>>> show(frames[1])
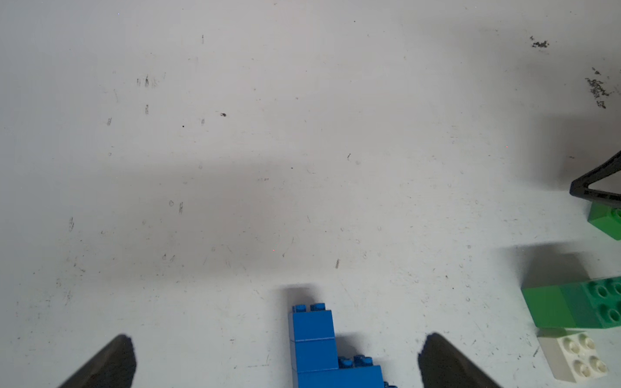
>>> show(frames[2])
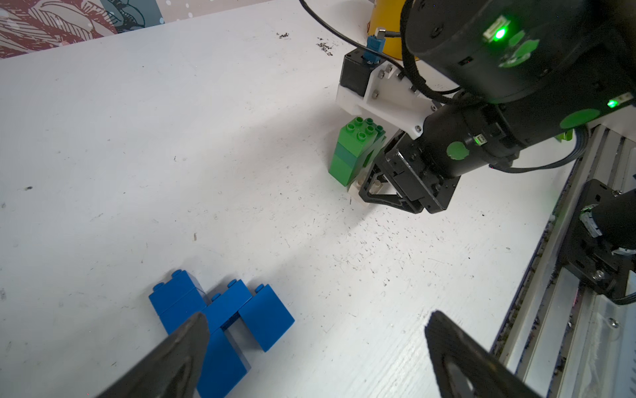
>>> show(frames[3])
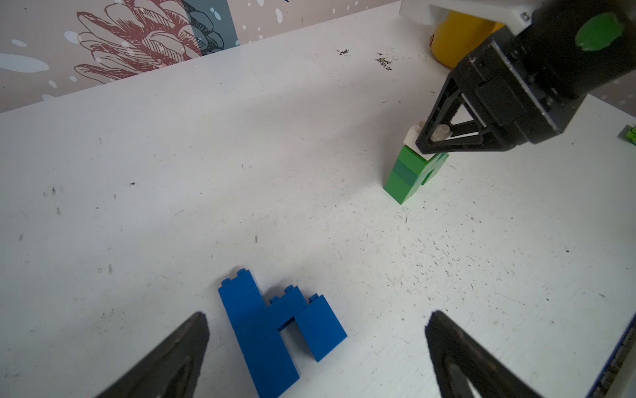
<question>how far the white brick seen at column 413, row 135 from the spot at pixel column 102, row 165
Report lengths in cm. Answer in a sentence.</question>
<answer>It comes to 41.6 centimeters.</answer>
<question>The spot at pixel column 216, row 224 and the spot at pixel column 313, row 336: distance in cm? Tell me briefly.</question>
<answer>About 16.7 centimeters, straight-line.</answer>
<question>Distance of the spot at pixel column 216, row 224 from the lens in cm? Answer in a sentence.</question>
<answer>I'd estimate 27.6 centimeters.</answer>
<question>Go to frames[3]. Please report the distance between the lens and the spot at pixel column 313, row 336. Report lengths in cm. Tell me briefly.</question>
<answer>Roughly 19.0 centimeters.</answer>
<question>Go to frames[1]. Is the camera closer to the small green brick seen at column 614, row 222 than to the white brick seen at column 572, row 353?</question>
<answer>No.</answer>
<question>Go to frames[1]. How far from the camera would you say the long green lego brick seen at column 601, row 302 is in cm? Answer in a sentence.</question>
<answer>I'd estimate 25.9 centimeters.</answer>
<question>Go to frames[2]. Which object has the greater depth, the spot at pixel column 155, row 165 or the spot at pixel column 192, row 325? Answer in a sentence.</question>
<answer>The spot at pixel column 155, row 165 is further.</answer>
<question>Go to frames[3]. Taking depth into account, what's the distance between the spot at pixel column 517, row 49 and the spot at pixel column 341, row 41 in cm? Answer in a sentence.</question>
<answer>It's about 47.2 centimeters.</answer>
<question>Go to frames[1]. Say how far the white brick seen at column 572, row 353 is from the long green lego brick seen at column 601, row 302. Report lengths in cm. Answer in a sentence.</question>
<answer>I'd say 5.1 centimeters.</answer>
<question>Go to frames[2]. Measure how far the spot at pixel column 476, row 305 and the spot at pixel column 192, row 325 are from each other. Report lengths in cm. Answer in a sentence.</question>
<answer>It's about 29.1 centimeters.</answer>
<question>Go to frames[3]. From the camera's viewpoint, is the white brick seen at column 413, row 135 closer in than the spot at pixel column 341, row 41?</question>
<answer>Yes.</answer>
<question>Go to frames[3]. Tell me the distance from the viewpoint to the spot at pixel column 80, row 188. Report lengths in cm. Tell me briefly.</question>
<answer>Roughly 29.7 centimeters.</answer>
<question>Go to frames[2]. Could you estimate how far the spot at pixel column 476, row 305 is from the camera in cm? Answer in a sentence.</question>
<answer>The depth is 25.1 centimeters.</answer>
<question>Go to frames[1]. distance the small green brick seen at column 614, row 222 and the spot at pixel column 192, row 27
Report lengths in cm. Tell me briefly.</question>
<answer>Estimated: 51.5 centimeters.</answer>
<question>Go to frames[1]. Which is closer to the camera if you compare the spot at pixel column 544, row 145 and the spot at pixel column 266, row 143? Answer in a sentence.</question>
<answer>The nearer one is the spot at pixel column 266, row 143.</answer>
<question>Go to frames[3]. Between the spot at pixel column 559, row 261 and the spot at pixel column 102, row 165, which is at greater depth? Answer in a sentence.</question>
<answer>The spot at pixel column 102, row 165, it's more distant.</answer>
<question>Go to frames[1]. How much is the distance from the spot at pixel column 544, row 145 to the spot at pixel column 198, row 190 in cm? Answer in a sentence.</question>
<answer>They're about 41.0 centimeters apart.</answer>
